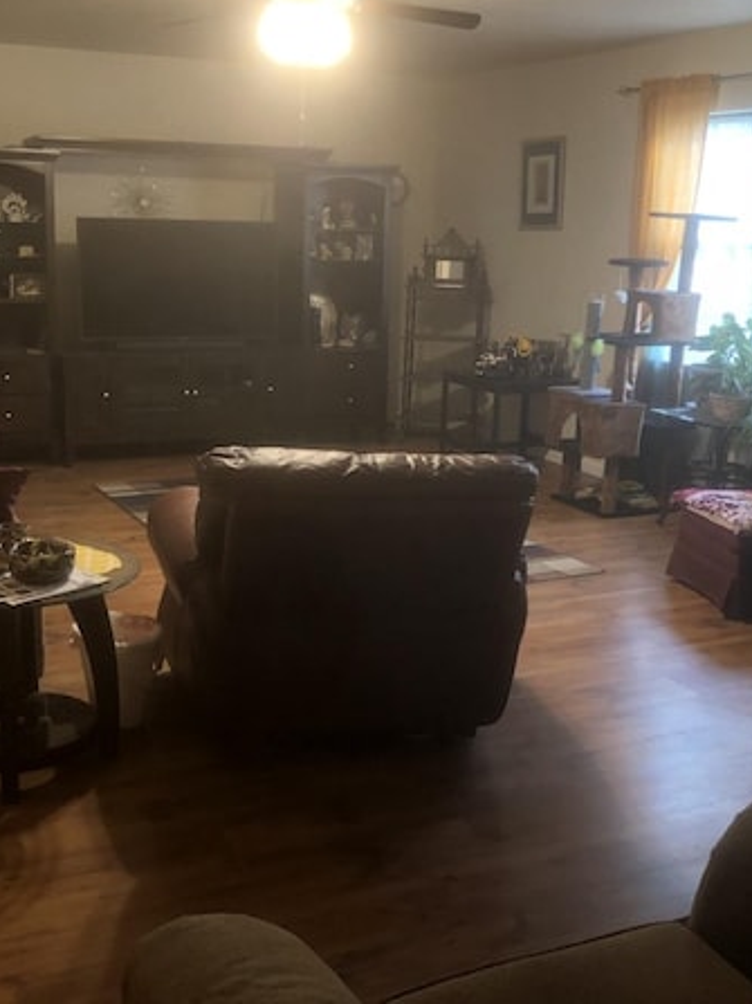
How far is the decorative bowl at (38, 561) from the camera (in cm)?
256.8
